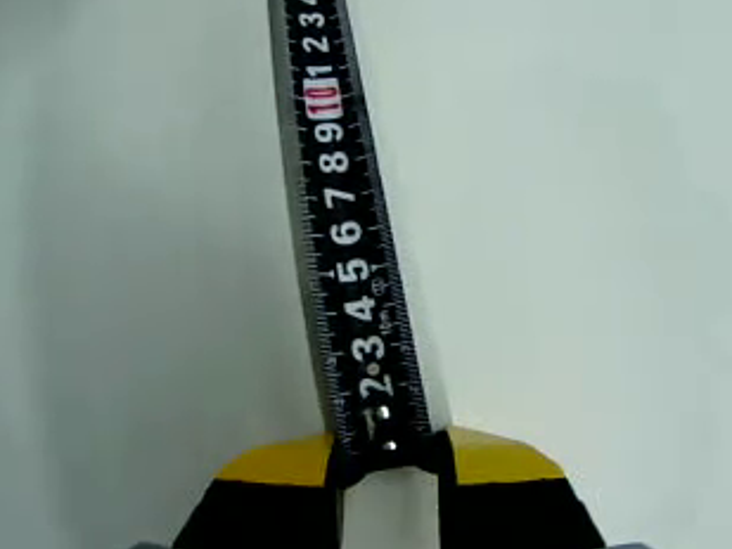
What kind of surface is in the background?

A plain, pale surface

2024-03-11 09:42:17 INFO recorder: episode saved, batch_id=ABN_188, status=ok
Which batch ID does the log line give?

ABN_188

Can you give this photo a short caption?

Gripper at the end of a measuring tape

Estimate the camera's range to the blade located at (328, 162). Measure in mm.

Depth: 130 millimetres.

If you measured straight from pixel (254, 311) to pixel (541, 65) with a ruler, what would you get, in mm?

Around 120 millimetres.

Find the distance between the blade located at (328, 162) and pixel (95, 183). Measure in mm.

Somewhere around 81 millimetres.

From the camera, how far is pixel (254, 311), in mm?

Roughly 140 millimetres from the viewpoint.

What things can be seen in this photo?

A black measuring tape with pale numbers and the yellow and black tips of a gripper are in view.

